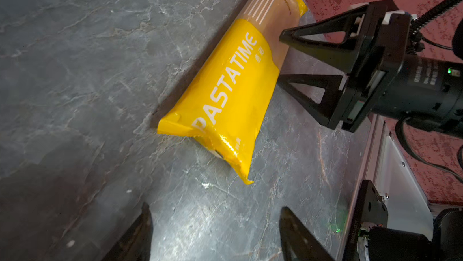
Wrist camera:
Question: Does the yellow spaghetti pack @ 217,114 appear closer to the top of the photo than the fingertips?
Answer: yes

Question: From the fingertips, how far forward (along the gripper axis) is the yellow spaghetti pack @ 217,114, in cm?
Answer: 7.9

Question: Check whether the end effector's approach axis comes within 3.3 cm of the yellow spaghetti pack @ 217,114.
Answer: yes

